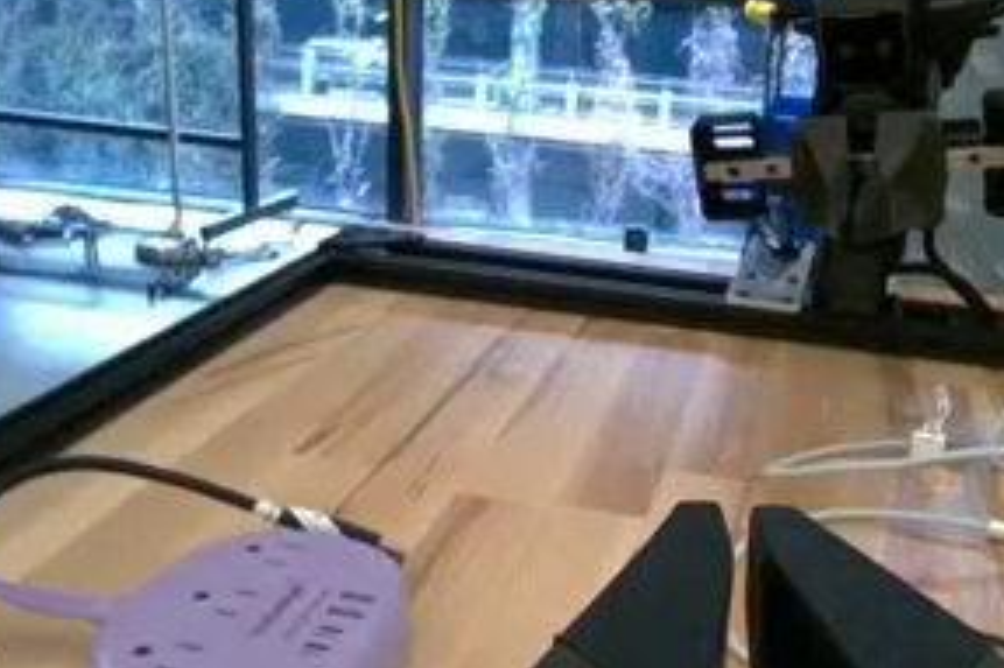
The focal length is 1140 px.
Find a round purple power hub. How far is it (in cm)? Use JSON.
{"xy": [253, 645], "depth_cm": 35.6}
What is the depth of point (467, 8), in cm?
319.8
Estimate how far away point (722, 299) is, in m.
0.803
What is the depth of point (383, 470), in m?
0.542
